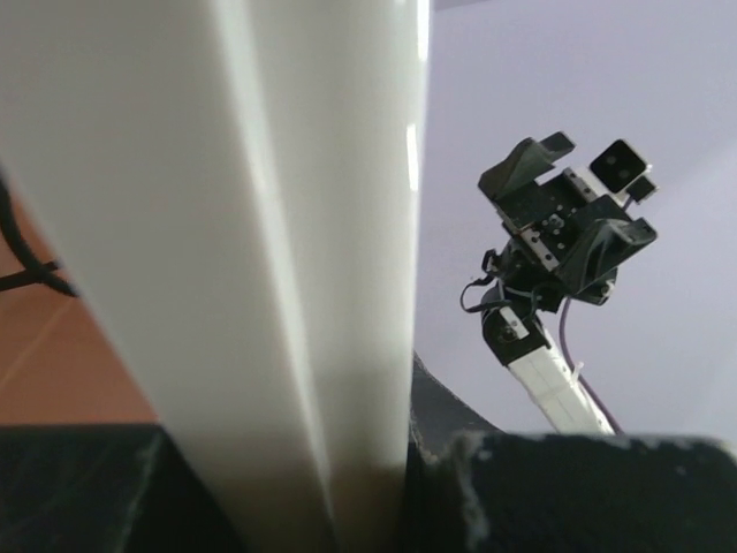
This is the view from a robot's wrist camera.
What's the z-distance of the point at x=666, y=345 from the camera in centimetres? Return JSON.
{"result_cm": 91.9}

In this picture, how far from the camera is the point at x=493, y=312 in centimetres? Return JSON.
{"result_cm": 52.6}

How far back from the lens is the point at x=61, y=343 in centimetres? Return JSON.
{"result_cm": 30.7}

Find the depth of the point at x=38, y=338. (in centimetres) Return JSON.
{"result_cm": 31.0}

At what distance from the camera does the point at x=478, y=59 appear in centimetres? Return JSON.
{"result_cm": 90.5}

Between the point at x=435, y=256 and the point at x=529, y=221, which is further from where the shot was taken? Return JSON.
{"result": "point at x=435, y=256"}

